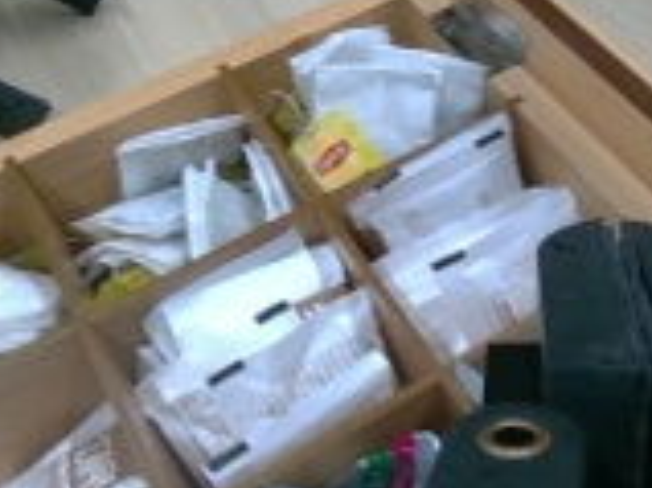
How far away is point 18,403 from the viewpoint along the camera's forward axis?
265 mm

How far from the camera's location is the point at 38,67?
448 millimetres

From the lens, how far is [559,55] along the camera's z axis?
268 mm

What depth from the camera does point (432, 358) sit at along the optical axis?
0.22 meters

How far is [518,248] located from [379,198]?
4.4cm

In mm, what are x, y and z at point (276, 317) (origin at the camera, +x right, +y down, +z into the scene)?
(-12, 20, 257)

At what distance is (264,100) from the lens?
0.32m

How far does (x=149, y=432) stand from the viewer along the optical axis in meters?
0.24

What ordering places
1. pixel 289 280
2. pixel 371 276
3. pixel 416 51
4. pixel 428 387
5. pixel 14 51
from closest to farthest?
pixel 428 387, pixel 371 276, pixel 289 280, pixel 416 51, pixel 14 51

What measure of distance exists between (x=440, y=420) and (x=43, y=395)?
0.367 ft

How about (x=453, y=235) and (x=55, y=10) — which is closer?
(x=453, y=235)

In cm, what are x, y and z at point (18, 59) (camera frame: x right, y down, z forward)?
(-13.7, -8.5, 45.3)

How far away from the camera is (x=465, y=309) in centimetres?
25.3

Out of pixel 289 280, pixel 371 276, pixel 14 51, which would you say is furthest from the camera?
pixel 14 51

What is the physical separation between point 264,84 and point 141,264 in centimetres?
7.2

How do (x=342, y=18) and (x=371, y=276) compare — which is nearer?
(x=371, y=276)

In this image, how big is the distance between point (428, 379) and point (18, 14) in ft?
1.11

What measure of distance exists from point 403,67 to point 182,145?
74mm

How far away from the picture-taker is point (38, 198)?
12.06 inches

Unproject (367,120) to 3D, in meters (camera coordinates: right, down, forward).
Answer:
(0.014, -0.040, 0.294)

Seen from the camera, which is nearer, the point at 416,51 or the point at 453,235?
the point at 453,235

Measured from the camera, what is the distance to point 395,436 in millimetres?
219

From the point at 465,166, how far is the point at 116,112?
0.369ft
